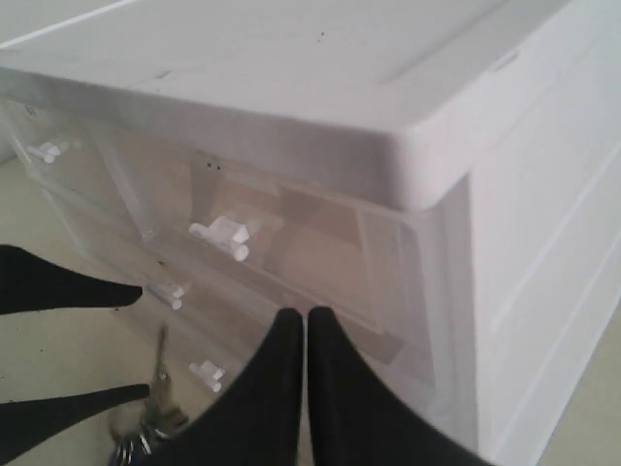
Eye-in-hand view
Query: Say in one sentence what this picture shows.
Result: A close view of a white plastic drawer unit with small white handles, with dark gripper fingers reaching in from the left and bottom edges.
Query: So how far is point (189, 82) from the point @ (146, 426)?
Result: 9.7 inches.
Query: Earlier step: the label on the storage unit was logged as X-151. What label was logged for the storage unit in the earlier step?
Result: The label logged for the storage unit was X-151.
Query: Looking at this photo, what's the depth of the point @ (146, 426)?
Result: 12.2 inches.
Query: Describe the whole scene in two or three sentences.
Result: A white unit with see-through drawer fronts fills most of the view, standing on a plain beige surface. Black pointed gripper fingers come in from the left and bottom edges. A dark, partly shiny item that is hard to identify sits near the lower left.
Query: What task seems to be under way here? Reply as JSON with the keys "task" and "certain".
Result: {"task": "possibly opening or closing a drawer, or handling the dark item near the drawers", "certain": false}
